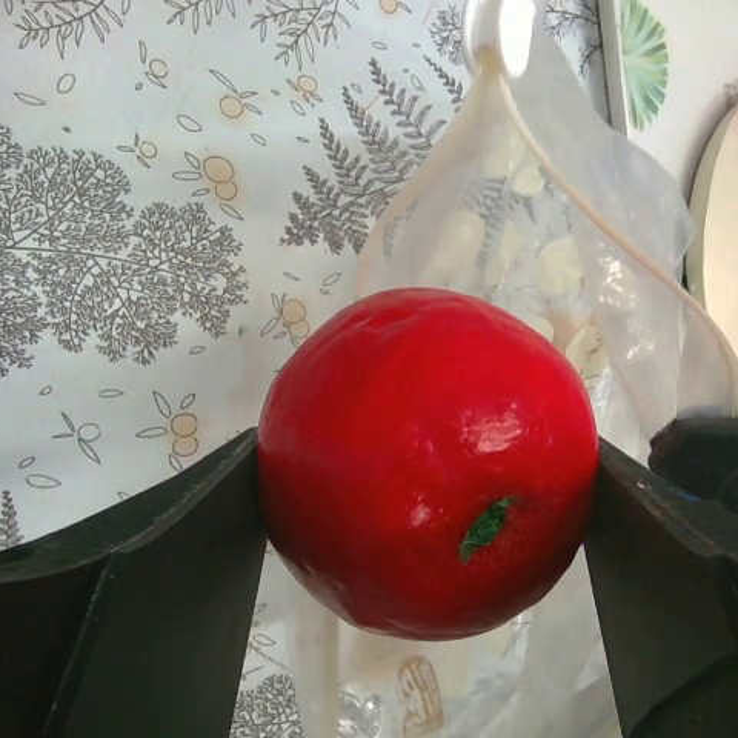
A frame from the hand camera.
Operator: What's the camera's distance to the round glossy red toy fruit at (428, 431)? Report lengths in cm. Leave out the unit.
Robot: 10.4
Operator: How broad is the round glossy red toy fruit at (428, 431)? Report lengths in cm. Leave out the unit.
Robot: 6.8
